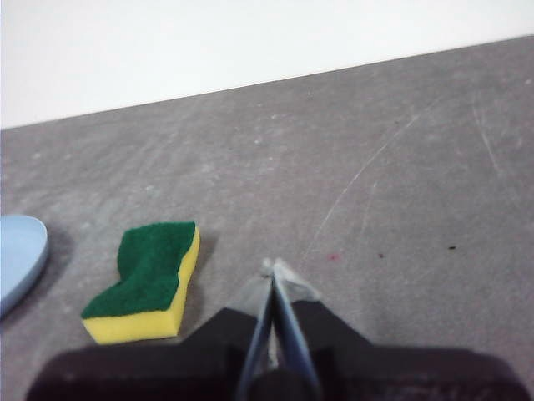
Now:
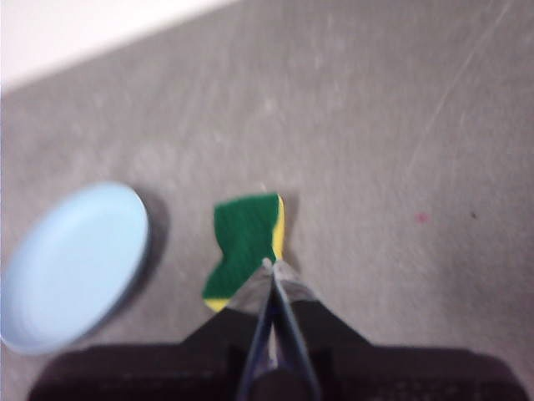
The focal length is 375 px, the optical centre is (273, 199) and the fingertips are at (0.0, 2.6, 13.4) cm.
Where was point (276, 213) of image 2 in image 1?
[190, 238]
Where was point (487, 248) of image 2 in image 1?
[392, 282]
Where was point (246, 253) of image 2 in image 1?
[147, 273]
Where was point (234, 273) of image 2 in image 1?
[128, 292]
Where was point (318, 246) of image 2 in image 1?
[228, 280]
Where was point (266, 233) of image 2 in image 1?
[174, 256]
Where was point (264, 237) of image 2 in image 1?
[171, 260]
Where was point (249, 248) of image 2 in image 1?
[152, 268]
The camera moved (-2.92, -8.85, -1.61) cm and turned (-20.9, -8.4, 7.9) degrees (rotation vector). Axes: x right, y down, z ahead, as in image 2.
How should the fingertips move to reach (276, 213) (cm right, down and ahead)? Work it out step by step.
Match in image 1: (190, 238)
Lens distortion: small
With the camera's turn undone = (190, 238) rotated by (20.9, 8.4, -7.9) degrees = (242, 107)
Disparity in y = 107 − 213 = -106 px
Pixels from centre = 107 − 199 = -92 px
Depth = (focal length × move down − pixels from centre × move ahead) / disparity = (375 × (-8.85) − (-92) × (-1.61)) / (-106) = (-3318.75 − 148.12) / (-106) = -3466.87 / (-106) = 32.7 cm
Right of the camera = (x − centre x) × depth / focal length = (276 − 273) × 32.7 / 375 = 0.3 cm
Down from the camera = (y − centre y) × depth / focal length = (213 − 199) × 32.7 / 375 = 1.2 cm
From the fingertips = (right, down, depth) − fingertips = (0.3, 1.2, 32.7) − (0.0, 2.6, 13.4) = (0.3, -1.4, 19.3) cm
Would closing now pinch that exact spot? no
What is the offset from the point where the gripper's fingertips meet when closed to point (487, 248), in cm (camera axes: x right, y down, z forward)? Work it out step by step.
Match in image 1: (392, 282)
Lens distortion: small
With the camera's turn undone = (392, 282) rotated by (20.9, 8.4, -7.9) degrees = (457, 122)
Disparity in y = 122 − 248 = -126 px
Pixels from centre = 122 − 199 = -77 px
Depth = (focal length × move down − pixels from centre × move ahead) / disparity = (375 × (-8.85) − (-77) × (-1.61)) / (-126) = (-3318.75 − 123.97) / (-126) = -3442.72 / (-126) = 27.3 cm
Right of the camera ≈ 15.4 cm
Down from the camera ≈ 3.5 cm
From the fingertips = (right, down, depth) − fingertips = (15.4, 3.5, 27.3) − (0.0, 2.6, 13.4) = (15.4, 0.9, 13.9) cm
Would closing now pinch that exact spot? no
